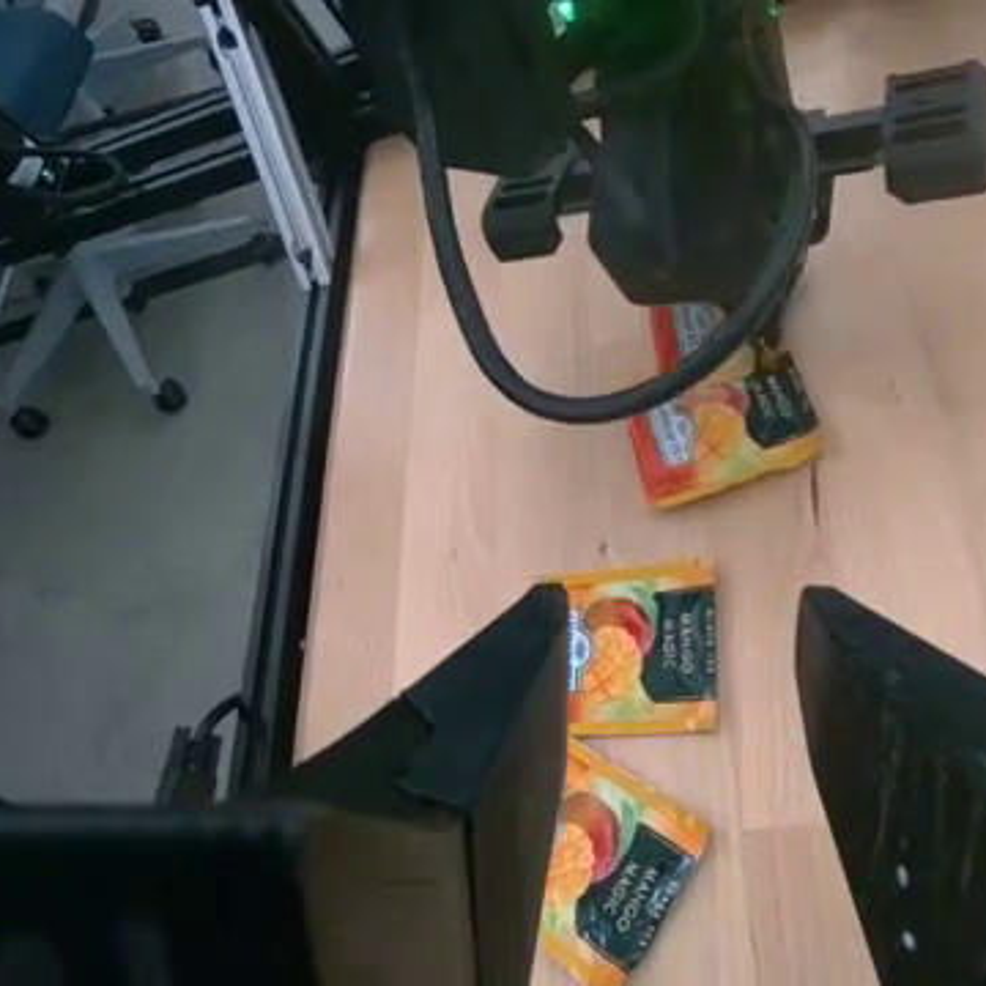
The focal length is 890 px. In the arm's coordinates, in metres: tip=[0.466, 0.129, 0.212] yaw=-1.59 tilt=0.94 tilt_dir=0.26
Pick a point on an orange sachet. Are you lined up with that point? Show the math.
Orange sachet: at (645, 653)
Spot straight below the gripper: (885, 867)
Error right in the picture ≈ -0.076 m
Error up in the picture ≈ 0.079 m
Picture right, in the arm's axes = (cos(yaw), sin(yaw)) = (cos(-1.59), sin(-1.59)) = (-0.019, -1.000)
Picture up, in the arm's axes = (-sin(yaw), cos(yaw)) = (1.000, -0.019)
Move = error right × picture right + error up × picture up = -0.076 × (-0.019, -1.000) + 0.079 × (1.000, -0.019) = (0.080, 0.074) m
Goal = tip + move = (0.466, 0.129) + (0.080, 0.074) = (0.546, 0.203) m
Length of the move = √(0.080² + 0.074²) = 0.109 m
Lined up (within 0.02 m)? 0.109 ≥ 0.02, so no
